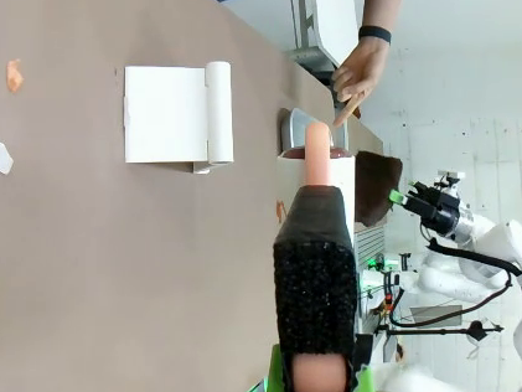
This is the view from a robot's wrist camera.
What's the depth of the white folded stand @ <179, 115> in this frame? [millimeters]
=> It's roughly 452 mm from the lens.
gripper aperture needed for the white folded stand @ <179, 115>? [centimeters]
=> 11.2 cm
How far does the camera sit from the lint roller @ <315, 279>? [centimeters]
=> 9.2 cm or so.
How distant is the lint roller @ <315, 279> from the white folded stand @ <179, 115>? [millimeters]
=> It comes to 397 mm.
